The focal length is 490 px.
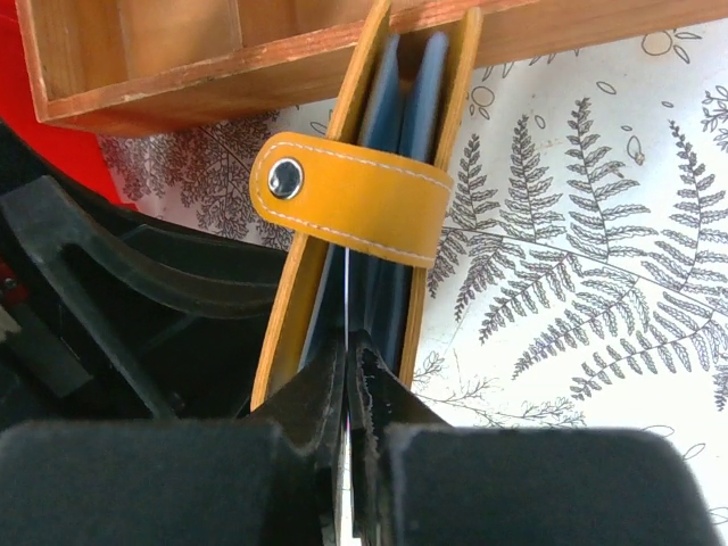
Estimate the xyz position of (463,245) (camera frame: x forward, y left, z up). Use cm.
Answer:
(18.6, -3.7, 1.0)

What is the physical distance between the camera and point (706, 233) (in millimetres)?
163

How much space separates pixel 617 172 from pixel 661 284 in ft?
0.135

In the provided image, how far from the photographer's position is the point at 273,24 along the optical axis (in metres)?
0.178

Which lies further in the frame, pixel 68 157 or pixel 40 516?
pixel 68 157

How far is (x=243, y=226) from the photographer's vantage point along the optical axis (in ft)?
0.697

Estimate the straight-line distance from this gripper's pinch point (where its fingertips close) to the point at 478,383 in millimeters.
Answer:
68

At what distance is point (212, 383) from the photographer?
0.432 ft

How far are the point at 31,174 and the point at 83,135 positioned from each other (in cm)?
12.5

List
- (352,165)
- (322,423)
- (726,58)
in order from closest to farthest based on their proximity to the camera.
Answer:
(322,423) < (352,165) < (726,58)

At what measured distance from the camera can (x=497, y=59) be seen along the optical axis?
6.69 inches

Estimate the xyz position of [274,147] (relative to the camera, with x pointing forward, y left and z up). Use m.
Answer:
(0.114, 0.021, 0.029)

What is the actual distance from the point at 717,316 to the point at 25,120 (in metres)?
0.278

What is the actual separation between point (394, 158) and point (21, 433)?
8.7 cm

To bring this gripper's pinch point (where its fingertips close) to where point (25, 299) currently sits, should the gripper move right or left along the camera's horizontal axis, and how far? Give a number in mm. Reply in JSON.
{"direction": "left", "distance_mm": 61}

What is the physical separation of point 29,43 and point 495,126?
17.2 cm

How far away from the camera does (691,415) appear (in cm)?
17.0

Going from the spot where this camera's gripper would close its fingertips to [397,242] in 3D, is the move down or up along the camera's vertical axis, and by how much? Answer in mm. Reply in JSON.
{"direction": "up", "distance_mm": 27}

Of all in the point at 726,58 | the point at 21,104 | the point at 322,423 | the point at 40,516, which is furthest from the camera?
the point at 21,104

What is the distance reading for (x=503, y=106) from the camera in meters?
0.176

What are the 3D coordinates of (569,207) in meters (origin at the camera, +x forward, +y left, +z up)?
(0.174, -0.072, 0.023)

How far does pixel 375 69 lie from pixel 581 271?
4.11 inches

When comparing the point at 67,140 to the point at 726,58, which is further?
the point at 67,140

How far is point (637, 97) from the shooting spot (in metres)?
0.164

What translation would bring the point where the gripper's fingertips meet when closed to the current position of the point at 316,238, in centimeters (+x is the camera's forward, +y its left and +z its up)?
(-3.4, 0.6, 2.8)

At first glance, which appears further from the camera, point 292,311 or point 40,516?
point 292,311

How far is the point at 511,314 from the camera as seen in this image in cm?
18.4
